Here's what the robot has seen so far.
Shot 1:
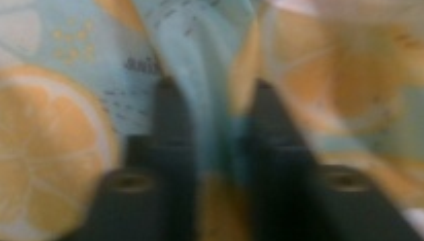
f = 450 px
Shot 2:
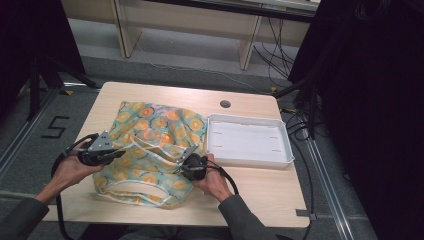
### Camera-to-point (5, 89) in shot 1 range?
9.4 cm

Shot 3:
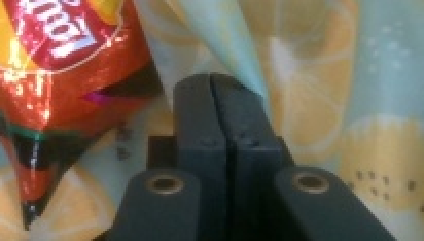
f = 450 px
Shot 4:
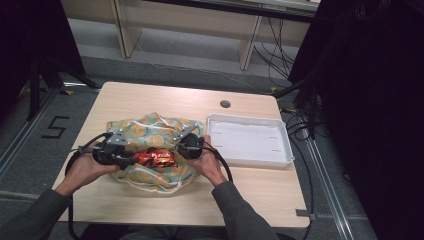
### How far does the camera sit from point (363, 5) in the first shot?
11.0 cm

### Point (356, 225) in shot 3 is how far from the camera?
6.6 cm

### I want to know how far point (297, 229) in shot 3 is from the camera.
6.5 cm

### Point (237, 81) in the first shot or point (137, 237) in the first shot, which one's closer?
Point (137, 237) in the first shot

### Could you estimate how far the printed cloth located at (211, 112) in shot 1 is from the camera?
9.4 cm

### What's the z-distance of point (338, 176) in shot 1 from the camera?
7.6 cm

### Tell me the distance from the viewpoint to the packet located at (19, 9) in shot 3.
10.8 cm

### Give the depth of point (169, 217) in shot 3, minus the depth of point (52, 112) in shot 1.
-3.0 cm

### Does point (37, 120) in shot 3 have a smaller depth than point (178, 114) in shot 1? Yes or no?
No

